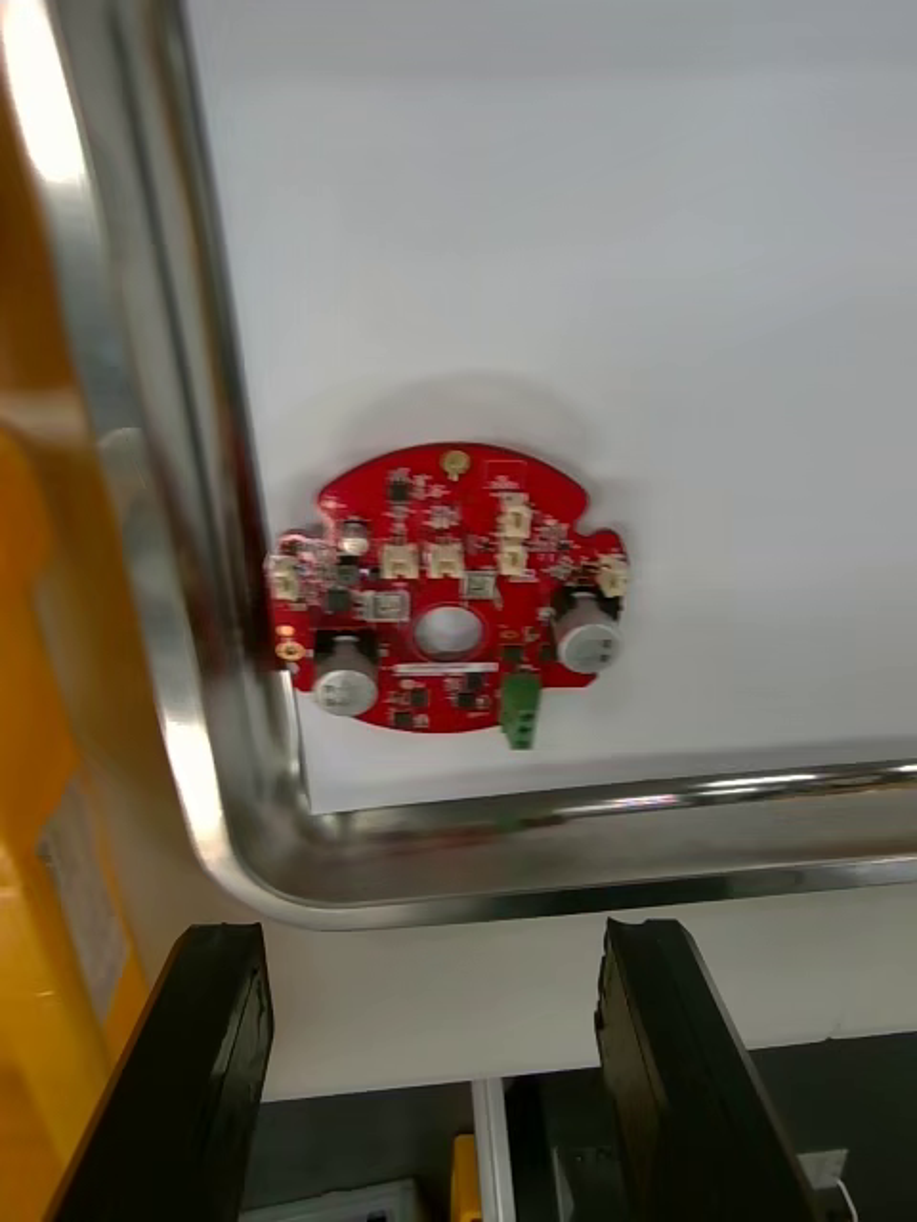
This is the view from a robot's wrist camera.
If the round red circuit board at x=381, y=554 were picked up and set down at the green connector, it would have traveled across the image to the right.
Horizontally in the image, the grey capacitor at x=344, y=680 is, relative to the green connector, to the left.
